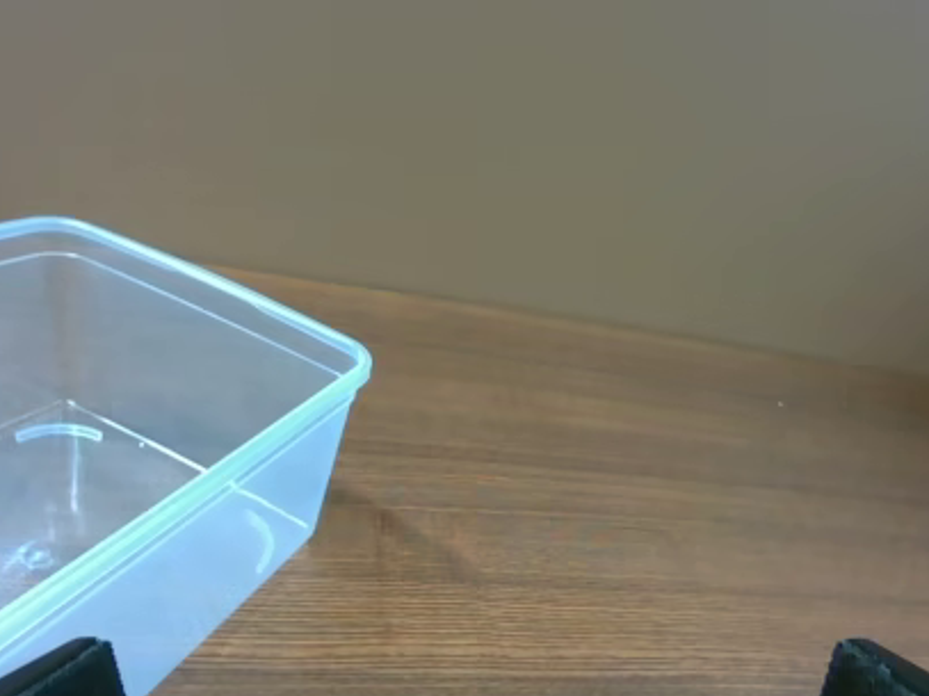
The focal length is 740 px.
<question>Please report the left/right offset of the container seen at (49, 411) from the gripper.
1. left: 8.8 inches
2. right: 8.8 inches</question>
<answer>1</answer>
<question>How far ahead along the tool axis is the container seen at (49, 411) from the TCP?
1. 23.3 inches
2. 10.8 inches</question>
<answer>2</answer>
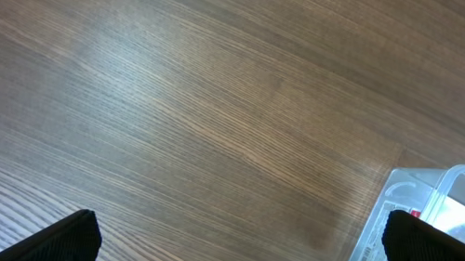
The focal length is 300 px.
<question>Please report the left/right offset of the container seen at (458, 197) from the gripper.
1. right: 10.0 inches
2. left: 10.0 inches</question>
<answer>1</answer>
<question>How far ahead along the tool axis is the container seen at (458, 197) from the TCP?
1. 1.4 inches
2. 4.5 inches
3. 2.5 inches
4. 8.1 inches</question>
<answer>4</answer>
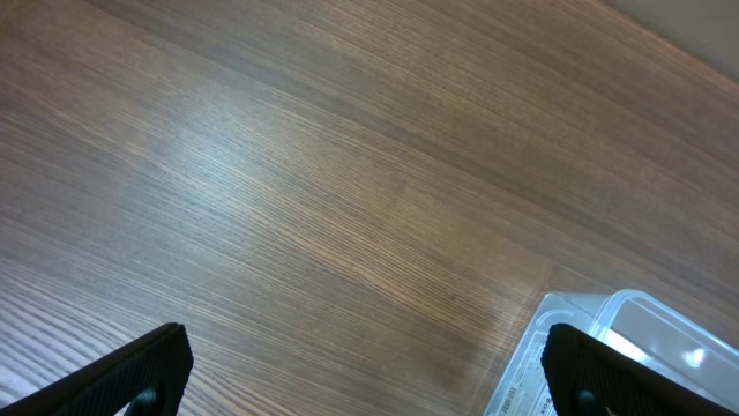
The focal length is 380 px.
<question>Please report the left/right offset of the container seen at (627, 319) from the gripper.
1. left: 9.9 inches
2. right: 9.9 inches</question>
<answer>2</answer>
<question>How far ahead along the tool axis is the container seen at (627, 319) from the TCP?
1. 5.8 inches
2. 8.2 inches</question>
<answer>2</answer>
